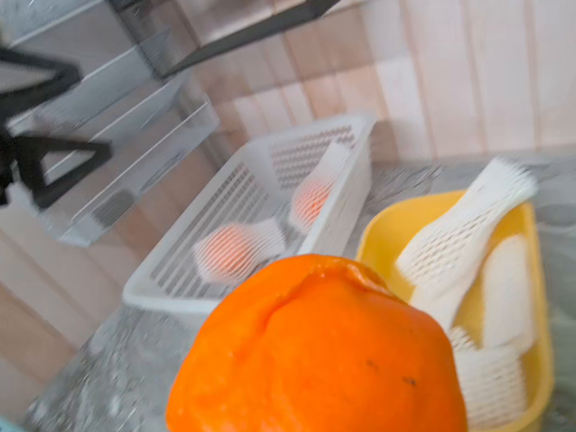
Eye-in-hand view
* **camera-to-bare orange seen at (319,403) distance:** 0.067 meters
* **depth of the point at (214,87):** 0.856 meters
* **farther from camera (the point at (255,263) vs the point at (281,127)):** the point at (281,127)
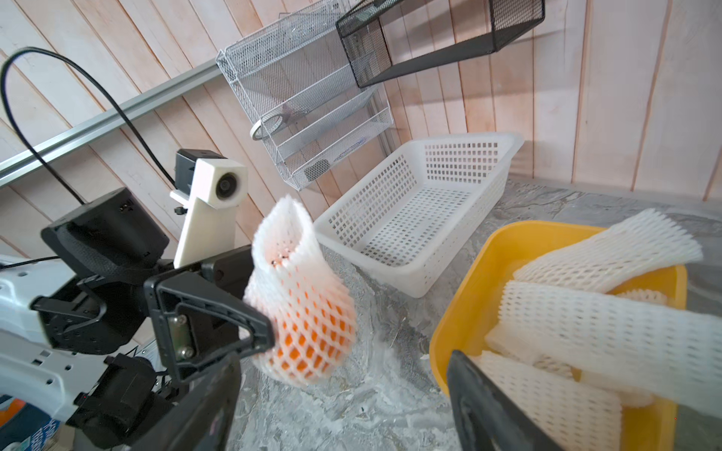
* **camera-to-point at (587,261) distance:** 0.257 meters
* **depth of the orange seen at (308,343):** 0.146 meters
